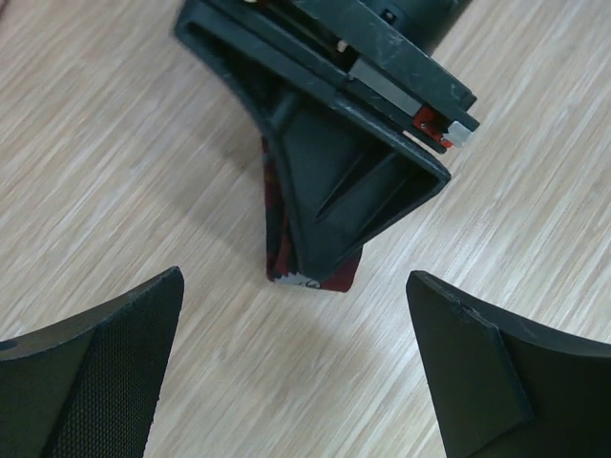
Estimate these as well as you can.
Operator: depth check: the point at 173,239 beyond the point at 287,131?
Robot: yes
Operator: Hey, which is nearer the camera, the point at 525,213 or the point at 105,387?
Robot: point at 105,387
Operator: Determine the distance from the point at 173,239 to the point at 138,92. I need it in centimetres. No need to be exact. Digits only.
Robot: 9
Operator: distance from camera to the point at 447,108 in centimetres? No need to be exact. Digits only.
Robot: 12
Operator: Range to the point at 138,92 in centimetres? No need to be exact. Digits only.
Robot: 22
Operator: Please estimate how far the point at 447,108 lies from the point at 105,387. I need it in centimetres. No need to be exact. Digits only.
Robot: 12
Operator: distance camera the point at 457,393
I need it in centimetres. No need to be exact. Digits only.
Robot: 10
